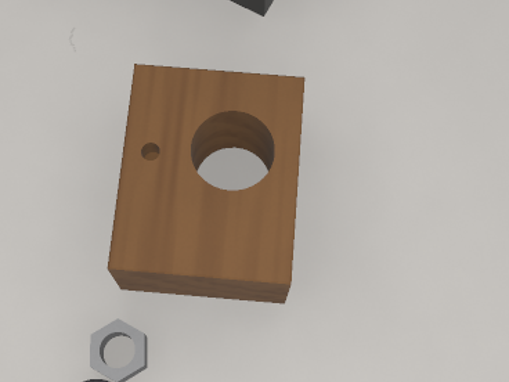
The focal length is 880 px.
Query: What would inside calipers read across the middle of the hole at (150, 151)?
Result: 0.5cm
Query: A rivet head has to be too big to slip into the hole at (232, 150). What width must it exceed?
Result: 2.4cm
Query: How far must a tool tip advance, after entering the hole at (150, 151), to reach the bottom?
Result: 0.8cm
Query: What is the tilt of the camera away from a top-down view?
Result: 17 degrees
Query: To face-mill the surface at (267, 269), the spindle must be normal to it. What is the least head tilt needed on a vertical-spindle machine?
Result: 0 degrees
